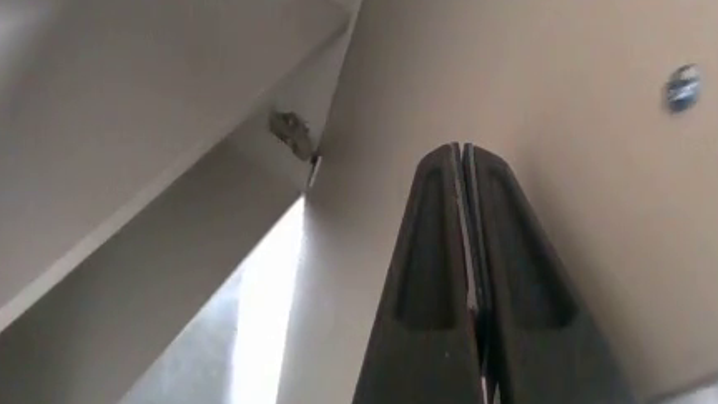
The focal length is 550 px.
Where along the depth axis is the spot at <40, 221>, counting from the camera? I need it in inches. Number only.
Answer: 12.3
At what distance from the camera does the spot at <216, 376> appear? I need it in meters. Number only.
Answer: 0.685
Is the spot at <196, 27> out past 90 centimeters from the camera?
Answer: no
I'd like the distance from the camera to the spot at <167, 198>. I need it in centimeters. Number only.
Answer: 64.0
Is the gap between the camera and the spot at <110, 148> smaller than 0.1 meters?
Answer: no
